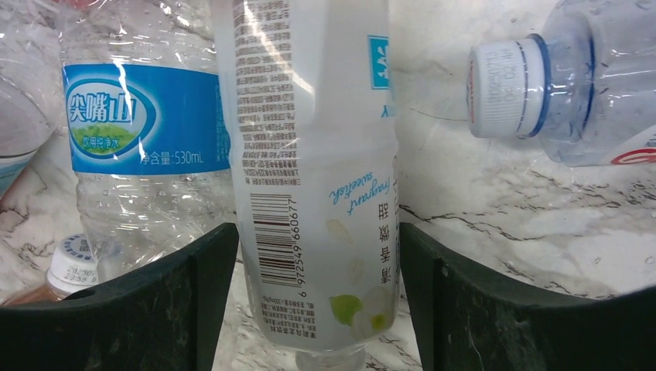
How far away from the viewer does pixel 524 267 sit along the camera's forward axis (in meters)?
0.15

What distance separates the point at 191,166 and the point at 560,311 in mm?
120

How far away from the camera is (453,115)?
146 mm

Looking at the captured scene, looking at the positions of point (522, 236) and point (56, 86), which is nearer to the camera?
point (522, 236)

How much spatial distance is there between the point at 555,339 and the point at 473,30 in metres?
0.13

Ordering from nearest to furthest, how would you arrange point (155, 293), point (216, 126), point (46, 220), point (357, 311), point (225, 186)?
point (155, 293), point (357, 311), point (216, 126), point (225, 186), point (46, 220)

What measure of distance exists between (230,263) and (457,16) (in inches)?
5.46

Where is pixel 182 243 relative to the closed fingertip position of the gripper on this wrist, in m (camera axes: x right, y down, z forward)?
(-0.077, 0.013, 0.040)

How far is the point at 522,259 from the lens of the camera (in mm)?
151

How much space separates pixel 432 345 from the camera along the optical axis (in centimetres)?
10.1

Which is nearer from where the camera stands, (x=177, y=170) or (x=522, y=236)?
(x=177, y=170)

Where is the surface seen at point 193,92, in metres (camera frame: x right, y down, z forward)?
(-0.050, -0.035, 0.121)

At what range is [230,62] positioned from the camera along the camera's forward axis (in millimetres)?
100

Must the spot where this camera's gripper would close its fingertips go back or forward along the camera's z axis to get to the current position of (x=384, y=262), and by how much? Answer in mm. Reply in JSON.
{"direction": "back", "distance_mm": 38}

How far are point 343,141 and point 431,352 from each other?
0.07 metres

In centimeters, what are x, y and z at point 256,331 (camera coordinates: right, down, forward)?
(-4.2, 8.3, 19.2)

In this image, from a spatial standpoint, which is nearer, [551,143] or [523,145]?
[551,143]

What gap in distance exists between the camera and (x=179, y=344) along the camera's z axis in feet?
0.30

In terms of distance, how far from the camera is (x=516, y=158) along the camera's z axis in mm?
143

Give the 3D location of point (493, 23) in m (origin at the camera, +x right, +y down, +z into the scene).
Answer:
(0.067, -0.067, 0.136)

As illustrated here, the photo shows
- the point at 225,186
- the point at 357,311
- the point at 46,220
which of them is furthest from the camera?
the point at 46,220

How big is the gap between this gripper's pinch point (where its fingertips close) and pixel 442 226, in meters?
0.06

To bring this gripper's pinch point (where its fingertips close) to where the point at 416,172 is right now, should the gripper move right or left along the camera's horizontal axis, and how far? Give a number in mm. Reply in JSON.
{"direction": "right", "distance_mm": 46}

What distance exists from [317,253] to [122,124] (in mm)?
81

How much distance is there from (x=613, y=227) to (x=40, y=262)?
32.5 centimetres

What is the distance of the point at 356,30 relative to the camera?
0.10m

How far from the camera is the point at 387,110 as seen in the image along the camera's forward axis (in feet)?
0.35
